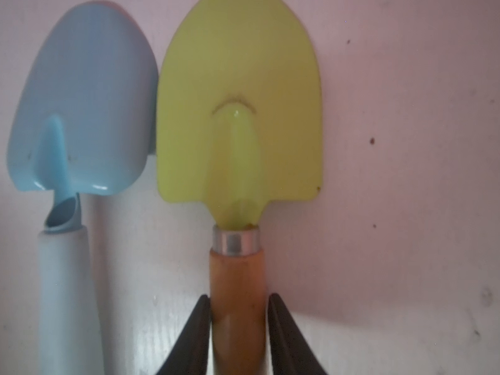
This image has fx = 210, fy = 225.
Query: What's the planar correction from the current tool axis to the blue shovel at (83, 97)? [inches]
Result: 2.6 inches left, then 3.2 inches up
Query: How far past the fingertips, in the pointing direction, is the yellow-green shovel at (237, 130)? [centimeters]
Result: 1.6 centimeters
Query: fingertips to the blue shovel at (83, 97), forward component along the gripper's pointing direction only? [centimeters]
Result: 3.0 centimeters
